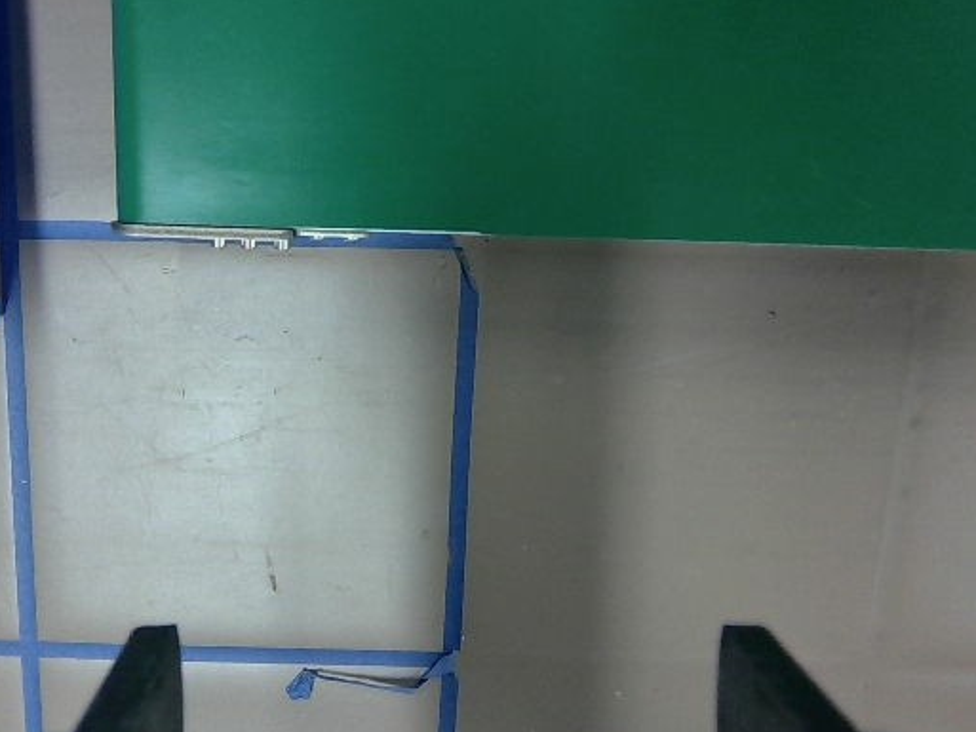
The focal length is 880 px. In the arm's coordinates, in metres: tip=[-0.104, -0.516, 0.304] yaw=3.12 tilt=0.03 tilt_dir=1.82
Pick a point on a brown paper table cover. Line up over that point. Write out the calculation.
Brown paper table cover: pixel (252, 440)
Spot straight below the gripper: (412, 352)
Gap right in the image ~ -0.088 m
Gap up in the image ~ -0.047 m
Image right, in the arm's axes = (cos(yaw), sin(yaw)) = (cos(3.12), sin(3.12)) = (-1.000, 0.022)
Image up, in the arm's axes = (-sin(yaw), cos(yaw)) = (-0.022, -1.000)
Move = gap right * image right + gap up * image up = -0.088 * (-1.000, 0.022) + (-0.047) * (-0.022, -1.000) = (0.089, 0.045) m
New position = tip + move = (-0.104, -0.516) + (0.089, 0.045) = (-0.015, -0.471) m
Distance to move = sqrt(0.089**2 + 0.045**2) = 0.100 m
Lined up already (within 0.02 m)? 0.100 >= 0.02, so no
